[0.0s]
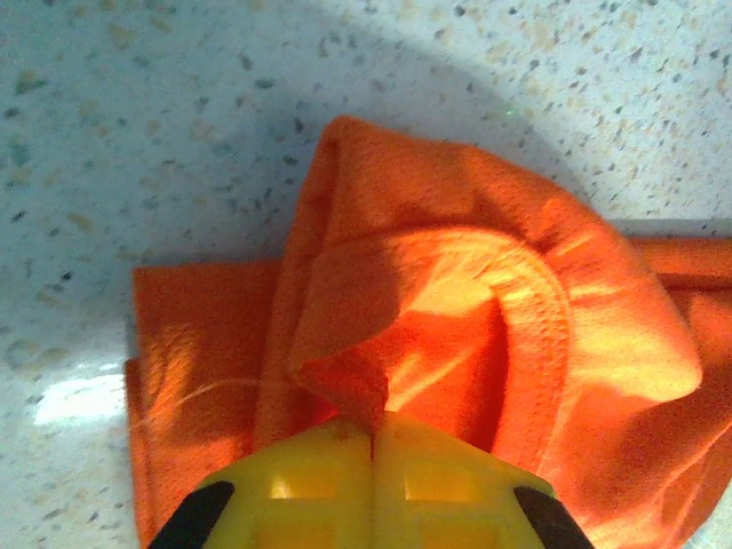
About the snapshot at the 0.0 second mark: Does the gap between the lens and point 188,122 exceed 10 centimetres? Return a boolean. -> False
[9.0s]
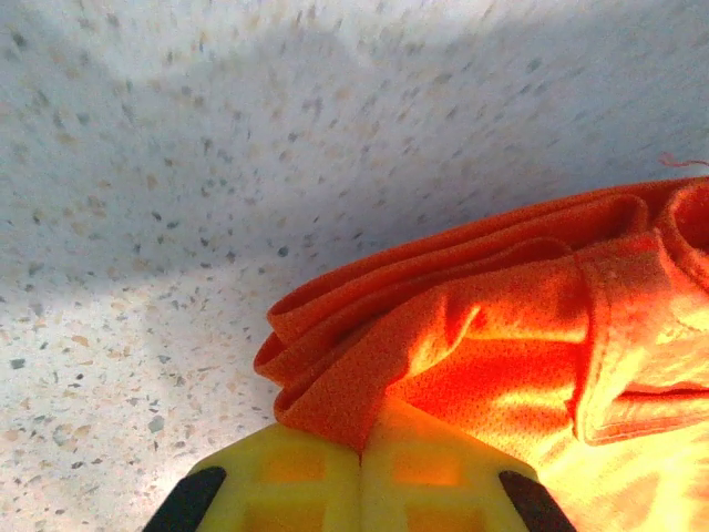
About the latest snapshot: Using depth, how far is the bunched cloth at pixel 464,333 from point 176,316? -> 8.1 centimetres
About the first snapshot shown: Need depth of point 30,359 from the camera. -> 8.0 centimetres
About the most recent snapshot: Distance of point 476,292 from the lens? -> 8.5 centimetres
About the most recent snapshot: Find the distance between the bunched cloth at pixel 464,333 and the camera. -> 8.4 centimetres
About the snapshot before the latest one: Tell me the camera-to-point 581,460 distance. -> 13.6 centimetres
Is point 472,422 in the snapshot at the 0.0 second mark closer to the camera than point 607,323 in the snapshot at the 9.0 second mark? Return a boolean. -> False
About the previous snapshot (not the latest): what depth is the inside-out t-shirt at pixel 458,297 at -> 9.7 centimetres
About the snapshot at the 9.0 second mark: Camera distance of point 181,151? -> 11.4 centimetres
